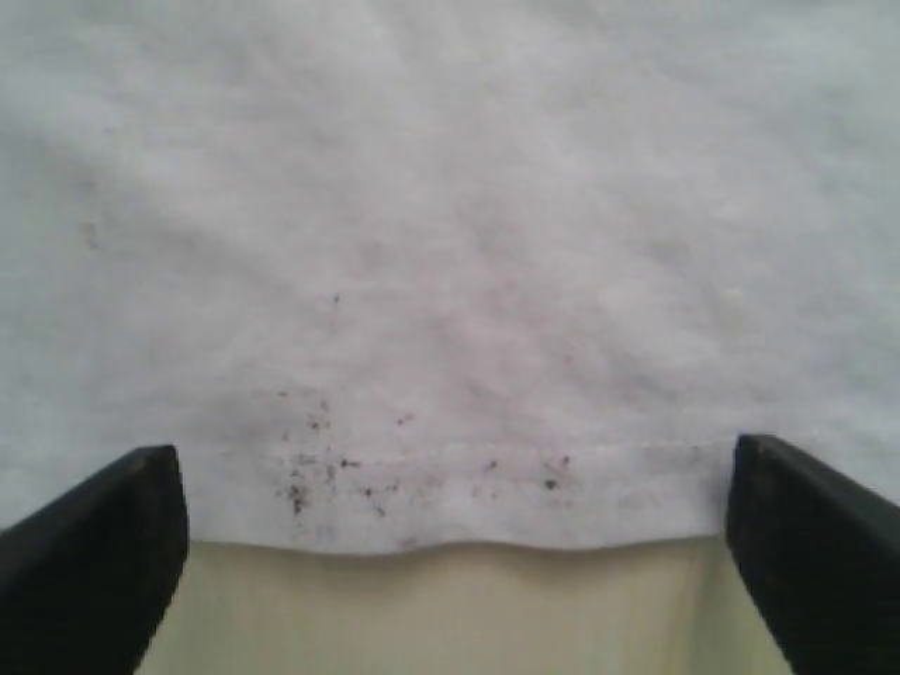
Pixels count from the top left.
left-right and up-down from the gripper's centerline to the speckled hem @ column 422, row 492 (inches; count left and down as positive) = +0.3, +0.3
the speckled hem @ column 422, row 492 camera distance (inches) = 5.3
